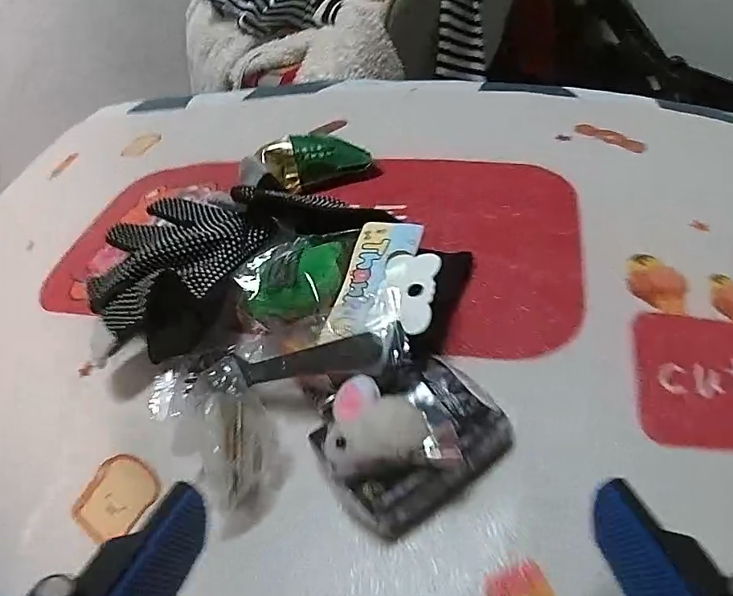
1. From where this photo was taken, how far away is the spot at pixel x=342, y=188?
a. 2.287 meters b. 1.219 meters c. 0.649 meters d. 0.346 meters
d
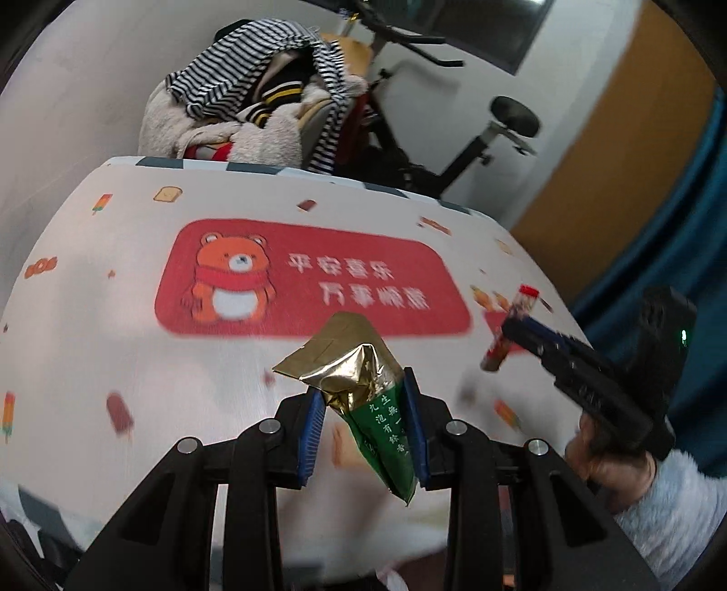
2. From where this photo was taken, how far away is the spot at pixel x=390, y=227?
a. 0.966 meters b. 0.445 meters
b
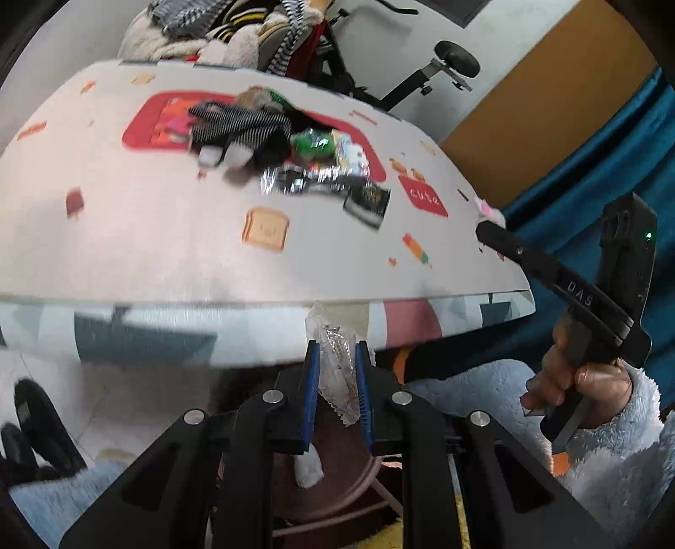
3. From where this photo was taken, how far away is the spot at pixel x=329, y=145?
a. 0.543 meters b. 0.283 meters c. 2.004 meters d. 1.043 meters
b
